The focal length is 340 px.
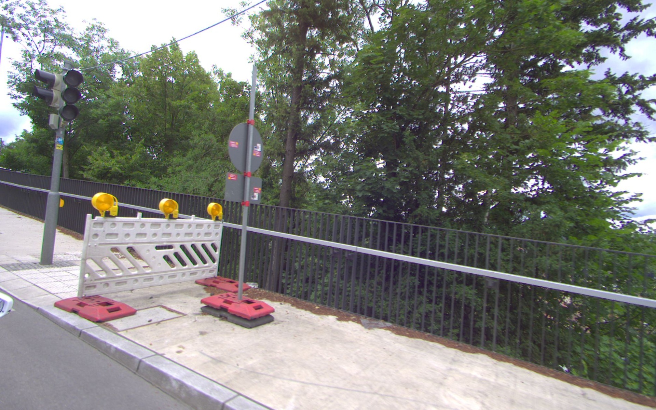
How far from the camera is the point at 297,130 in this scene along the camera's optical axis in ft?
30.9

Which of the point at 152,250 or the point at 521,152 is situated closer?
the point at 152,250

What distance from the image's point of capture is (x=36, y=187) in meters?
10.8

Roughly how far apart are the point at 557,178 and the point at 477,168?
3252 millimetres

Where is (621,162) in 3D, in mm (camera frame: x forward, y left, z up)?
(9163, -7942, 1348)

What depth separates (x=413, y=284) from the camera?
6.47 m

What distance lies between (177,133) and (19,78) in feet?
25.1

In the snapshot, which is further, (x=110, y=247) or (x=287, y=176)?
(x=287, y=176)

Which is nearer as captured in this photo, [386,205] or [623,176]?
[386,205]

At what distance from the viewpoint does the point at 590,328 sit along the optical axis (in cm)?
805

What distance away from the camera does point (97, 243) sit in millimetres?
4095

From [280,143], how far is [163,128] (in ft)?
45.2

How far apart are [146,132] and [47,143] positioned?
17.7 ft

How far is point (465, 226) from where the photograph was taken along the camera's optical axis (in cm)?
692

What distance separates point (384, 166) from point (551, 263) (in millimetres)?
3376

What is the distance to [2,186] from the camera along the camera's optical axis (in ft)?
42.1

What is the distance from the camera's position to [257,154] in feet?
14.2

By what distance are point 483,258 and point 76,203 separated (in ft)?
34.3

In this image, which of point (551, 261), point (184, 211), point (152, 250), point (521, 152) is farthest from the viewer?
point (521, 152)

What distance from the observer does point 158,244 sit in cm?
481

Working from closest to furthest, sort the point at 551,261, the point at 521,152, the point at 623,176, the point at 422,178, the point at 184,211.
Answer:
the point at 551,261, the point at 422,178, the point at 184,211, the point at 623,176, the point at 521,152

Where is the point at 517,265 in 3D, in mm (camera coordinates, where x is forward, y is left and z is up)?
(6237, -3472, -916)

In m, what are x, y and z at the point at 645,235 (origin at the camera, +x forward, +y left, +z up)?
(7.96, -7.46, -0.48)
